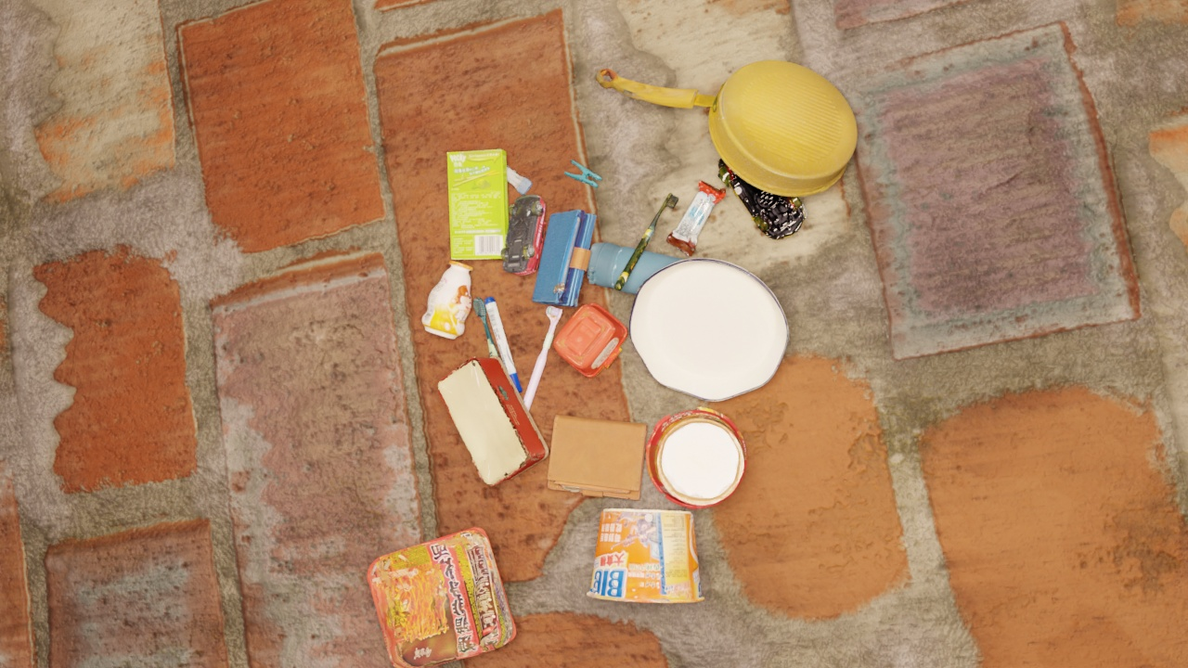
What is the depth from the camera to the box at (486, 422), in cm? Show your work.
Edge pixels: (464, 363), (519, 472)
True size parallel to the image plane ≈ 17.0 cm
Size in pixels = √((519 - 464)² + (472 - 363)²) = 122 px
Focal length ≈ 850 px
Distance from the camera = focal length · true size / size in pixels = 850 · 17.0 / 122 = 118.4 cm
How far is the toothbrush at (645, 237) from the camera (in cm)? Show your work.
Edge pixels: (674, 195), (615, 289)
True size parallel to the image plane ≈ 15.0 cm
Size in pixels = √((674 - 615)² + (289 - 195)²) = 111 px
Distance from the camera = focal length · true size / size in pixels = 850 · 15.0 / 111 = 114.9 cm
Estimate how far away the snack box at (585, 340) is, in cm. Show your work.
Edge pixels: (611, 314), (569, 364)
True size parallel to the image plane ≈ 9.0 cm
Size in pixels = √((611 - 569)² + (364 - 314)²) = 65 px
Distance from the camera = focal length · true size / size in pixels = 850 · 9.0 / 65 = 117.7 cm
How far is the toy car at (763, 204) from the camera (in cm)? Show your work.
Edge pixels: (718, 176), (804, 219)
True size parallel to the image plane ≈ 13.1 cm
Size in pixels = √((804 - 718)² + (219 - 176)²) = 96 px
Distance from the camera = focal length · true size / size in pixels = 850 · 13.1 / 96 = 116.0 cm
